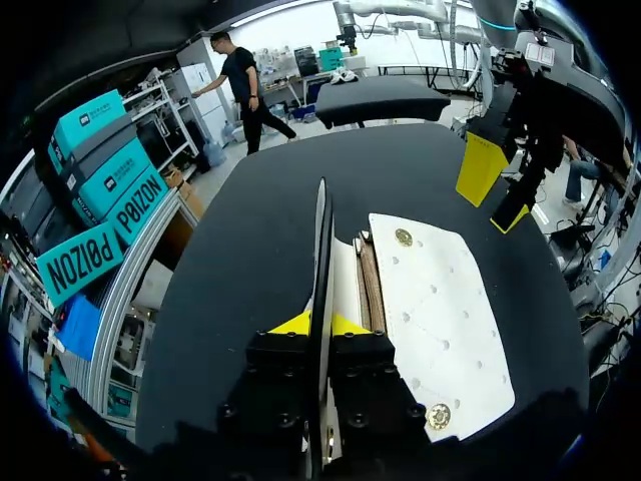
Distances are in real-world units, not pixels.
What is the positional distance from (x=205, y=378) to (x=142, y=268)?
0.61 m

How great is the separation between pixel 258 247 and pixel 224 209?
0.19 meters

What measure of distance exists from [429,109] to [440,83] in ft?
13.99

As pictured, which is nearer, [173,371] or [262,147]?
[173,371]

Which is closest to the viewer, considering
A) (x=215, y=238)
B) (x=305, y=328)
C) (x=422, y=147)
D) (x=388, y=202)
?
(x=305, y=328)

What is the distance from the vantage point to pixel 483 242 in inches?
9.83

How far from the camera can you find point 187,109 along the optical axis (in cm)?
283.0

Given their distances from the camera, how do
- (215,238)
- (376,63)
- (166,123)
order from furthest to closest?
(376,63) → (166,123) → (215,238)

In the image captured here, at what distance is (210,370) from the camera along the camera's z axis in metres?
0.22

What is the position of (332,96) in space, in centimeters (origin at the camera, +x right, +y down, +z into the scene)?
(7.4, -86.9, 108.8)

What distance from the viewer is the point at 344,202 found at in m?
0.38

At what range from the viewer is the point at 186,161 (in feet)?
10.34

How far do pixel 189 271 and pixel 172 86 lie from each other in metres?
4.34

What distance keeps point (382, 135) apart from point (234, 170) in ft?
1.55

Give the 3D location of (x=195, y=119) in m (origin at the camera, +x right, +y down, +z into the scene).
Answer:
(-2.329, -2.232, 3.017)

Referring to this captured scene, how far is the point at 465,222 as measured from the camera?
0.28 metres

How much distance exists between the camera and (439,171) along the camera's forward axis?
378 millimetres

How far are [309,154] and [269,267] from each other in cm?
36.9

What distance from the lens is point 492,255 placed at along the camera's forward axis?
9.12 inches

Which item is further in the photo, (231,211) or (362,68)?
(362,68)

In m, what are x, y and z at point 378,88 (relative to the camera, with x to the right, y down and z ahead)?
(0.363, -0.938, 1.048)

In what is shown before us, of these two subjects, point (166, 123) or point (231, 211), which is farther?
point (166, 123)

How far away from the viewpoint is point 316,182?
1.468ft
